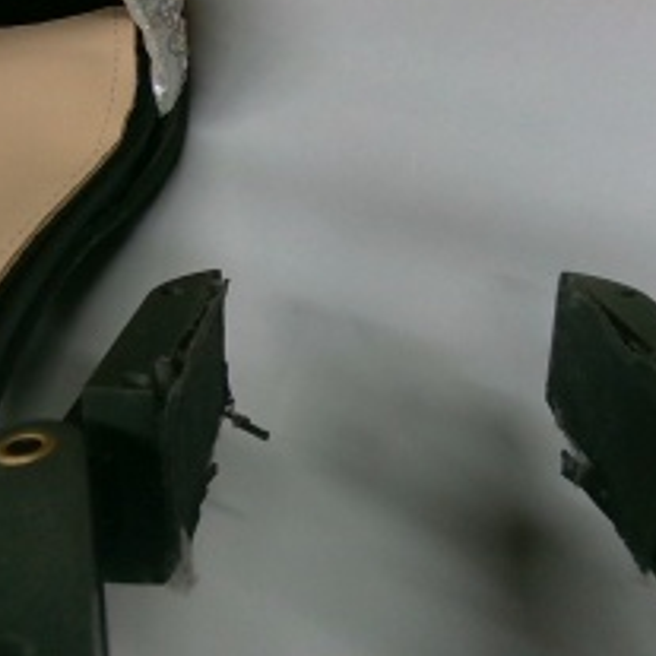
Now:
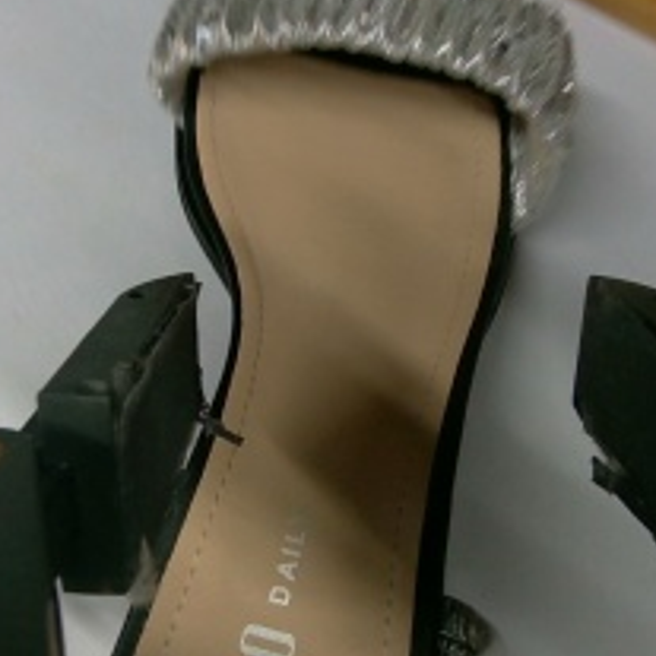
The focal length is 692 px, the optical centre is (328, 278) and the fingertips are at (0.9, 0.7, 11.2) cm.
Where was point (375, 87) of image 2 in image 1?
[36, 32]
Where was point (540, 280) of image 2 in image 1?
[210, 164]
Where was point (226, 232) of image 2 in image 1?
out of view
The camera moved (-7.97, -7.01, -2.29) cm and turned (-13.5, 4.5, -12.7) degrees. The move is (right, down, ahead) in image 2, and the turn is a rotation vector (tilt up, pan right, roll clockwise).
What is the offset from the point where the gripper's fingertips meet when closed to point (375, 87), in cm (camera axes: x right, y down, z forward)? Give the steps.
Same point in image 1: (36, 32)
Lens distortion: small
Corrected for the turn = (36, 32) rotated by (13.5, -4.5, 12.7) degrees = (17, -265)
Parallax in x = 17 - 375 = -358 px
Pixels from centre = 17 - 328 = -311 px
Depth = (focal length · move right - pixels from centre · move ahead) / parallax = (692 · (-7.97) - (-311) · (-2.29)) / (-358) = (-5515.24 - 712.19) / (-358) = -6227.43 / (-358) = 17.4 cm
Right of the camera = (x - centre x) · depth / focal length = (375 - 328) · 17.4 / 692 = 1.2 cm
Down from the camera = (y - centre y) · depth / focal length = (87 - 278) · 17.4 / 692 = -4.8 cm
Offset = (right, down, depth) - fingertips = (1.2, -4.8, 17.4) - (0.9, 0.7, 11.2) = (0.3, -5.5, 6.2) cm
If I closed now, would that point be between the fingertips? no
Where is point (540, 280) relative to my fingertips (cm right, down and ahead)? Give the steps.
Same point in image 1: (210, 164)
Lens distortion: small
Corrected for the turn = (210, 164) rotated by (13.5, -4.5, 12.7) degrees = (192, -48)
Parallax in x = 192 - 540 = -348 px
Pixels from centre = 192 - 328 = -136 px
Depth = (focal length · move right - pixels from centre · move ahead) / parallax = (692 · (-7.97) - (-136) · (-2.29)) / (-348) = (-5515.24 - 311.44) / (-348) = -5826.68 / (-348) = 16.7 cm
Right of the camera = (x - centre x) · depth / focal length = (540 - 328) · 16.7 / 692 = 5.1 cm
Down from the camera = (y - centre y) · depth / focal length = (280 - 278) · 16.7 / 692 = 0.0 cm
Offset = (right, down, depth) - fingertips = (5.1, 0.0, 16.7) - (0.9, 0.7, 11.2) = (4.2, -0.7, 5.5) cm
If I closed now, would that point be between the fingertips? no
